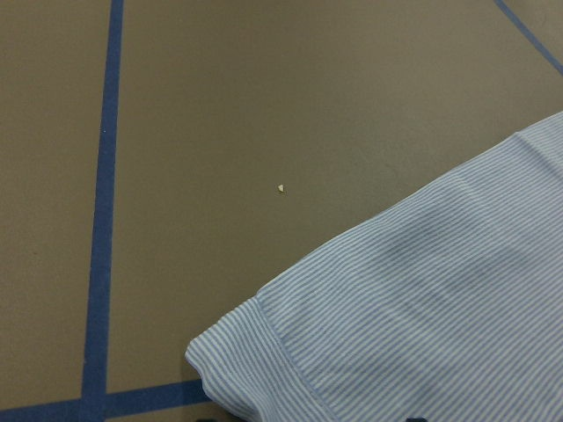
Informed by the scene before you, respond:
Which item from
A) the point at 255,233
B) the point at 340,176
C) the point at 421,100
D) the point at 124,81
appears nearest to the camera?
the point at 255,233

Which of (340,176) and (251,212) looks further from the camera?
(340,176)

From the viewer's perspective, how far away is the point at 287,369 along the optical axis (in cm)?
18.5

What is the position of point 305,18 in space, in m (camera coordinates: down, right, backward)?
(-0.179, 0.022, -0.375)

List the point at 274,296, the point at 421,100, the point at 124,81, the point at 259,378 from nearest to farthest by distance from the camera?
the point at 259,378 < the point at 274,296 < the point at 124,81 < the point at 421,100

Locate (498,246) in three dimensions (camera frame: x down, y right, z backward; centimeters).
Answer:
(2.0, 13.2, -25.0)

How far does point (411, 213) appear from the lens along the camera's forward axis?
0.257 meters

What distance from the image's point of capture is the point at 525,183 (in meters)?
0.288

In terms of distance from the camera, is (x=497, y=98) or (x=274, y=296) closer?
(x=274, y=296)

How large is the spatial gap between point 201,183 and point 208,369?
0.112 metres

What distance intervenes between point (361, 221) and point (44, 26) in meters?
0.285

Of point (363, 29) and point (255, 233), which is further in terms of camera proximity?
point (363, 29)

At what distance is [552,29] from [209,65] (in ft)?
1.222

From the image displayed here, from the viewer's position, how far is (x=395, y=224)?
0.249m

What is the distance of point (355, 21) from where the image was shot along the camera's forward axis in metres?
0.385

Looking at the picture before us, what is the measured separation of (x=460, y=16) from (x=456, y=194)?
0.253 meters

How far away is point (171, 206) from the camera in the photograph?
23.6 cm

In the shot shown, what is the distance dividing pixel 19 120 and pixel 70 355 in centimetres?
16.0

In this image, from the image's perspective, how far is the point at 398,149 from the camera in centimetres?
29.0

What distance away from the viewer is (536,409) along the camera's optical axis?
193 mm

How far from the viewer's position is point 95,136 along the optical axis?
259 mm

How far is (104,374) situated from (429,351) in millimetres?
153

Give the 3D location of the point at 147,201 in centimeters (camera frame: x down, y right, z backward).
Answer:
(-0.7, -7.7, -23.6)
